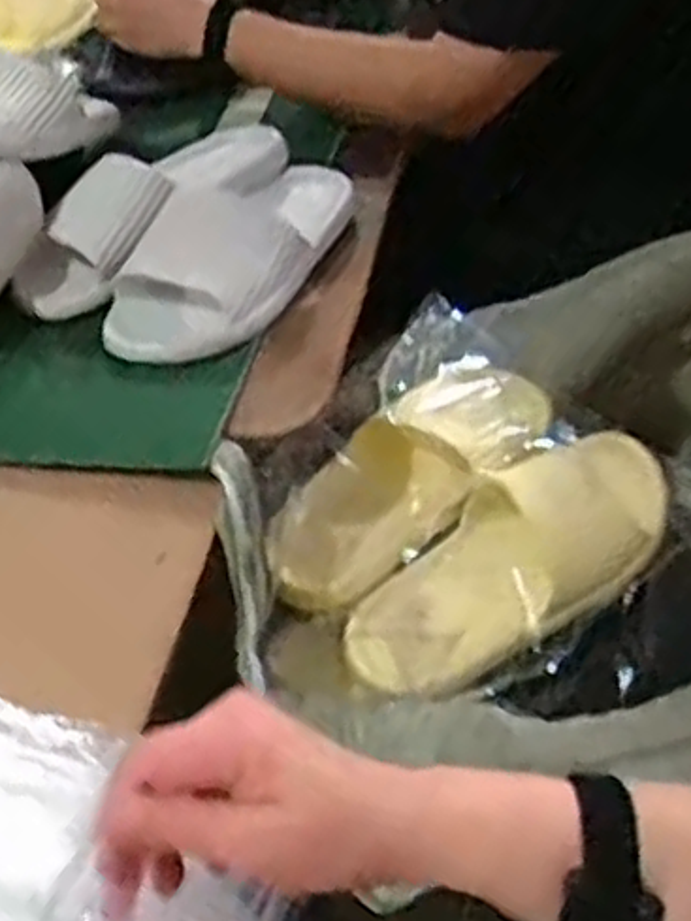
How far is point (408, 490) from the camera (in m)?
0.826
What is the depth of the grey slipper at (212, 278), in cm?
86.1
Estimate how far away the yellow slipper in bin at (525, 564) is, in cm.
80.8
